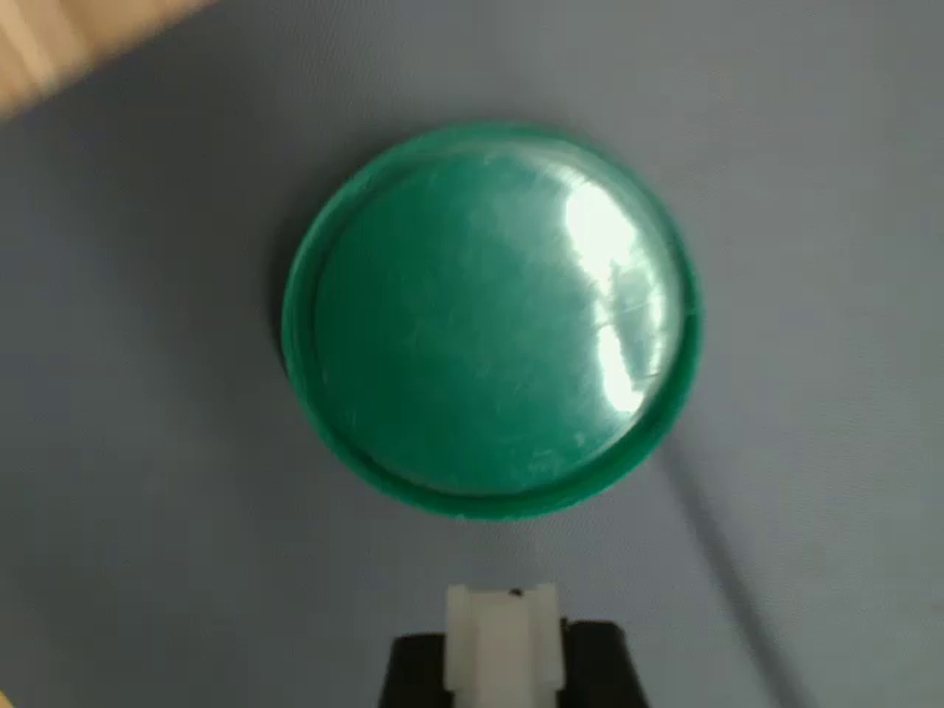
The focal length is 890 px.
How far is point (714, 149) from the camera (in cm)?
18.4
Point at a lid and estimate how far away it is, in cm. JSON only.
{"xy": [488, 317], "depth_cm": 19.1}
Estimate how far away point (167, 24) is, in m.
0.177
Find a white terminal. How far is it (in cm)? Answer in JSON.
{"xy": [505, 634], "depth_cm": 10.6}
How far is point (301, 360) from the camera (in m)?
0.193
